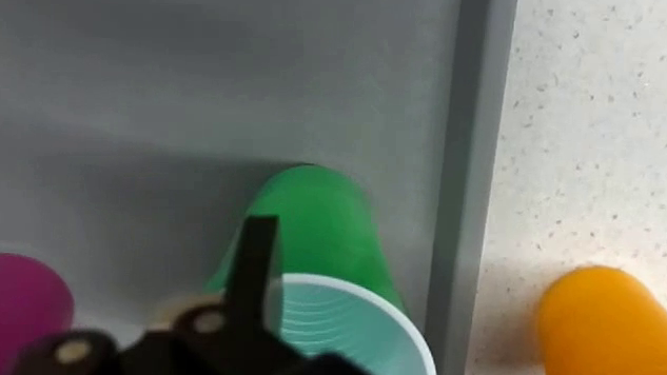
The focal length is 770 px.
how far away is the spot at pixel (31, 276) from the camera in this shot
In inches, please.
I'd estimate 14.4 in.
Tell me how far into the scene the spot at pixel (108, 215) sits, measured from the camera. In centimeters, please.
About 36.4 cm.
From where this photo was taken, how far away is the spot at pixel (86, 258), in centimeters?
Its depth is about 37.4 cm.
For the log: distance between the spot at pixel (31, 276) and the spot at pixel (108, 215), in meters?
Approximately 0.047 m.
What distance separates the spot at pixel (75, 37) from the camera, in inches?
About 12.9 in from the camera.
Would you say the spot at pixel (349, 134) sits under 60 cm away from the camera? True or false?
True.
